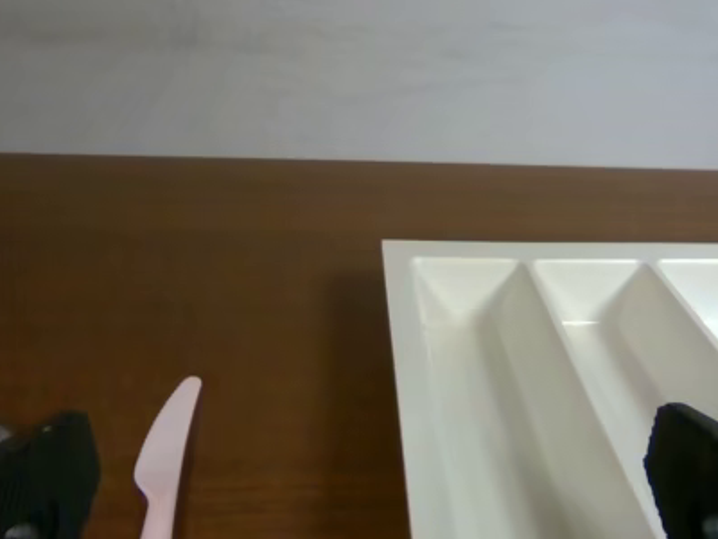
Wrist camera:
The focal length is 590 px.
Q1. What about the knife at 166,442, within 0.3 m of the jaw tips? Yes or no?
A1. yes

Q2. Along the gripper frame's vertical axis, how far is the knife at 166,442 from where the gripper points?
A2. down 0.150 m

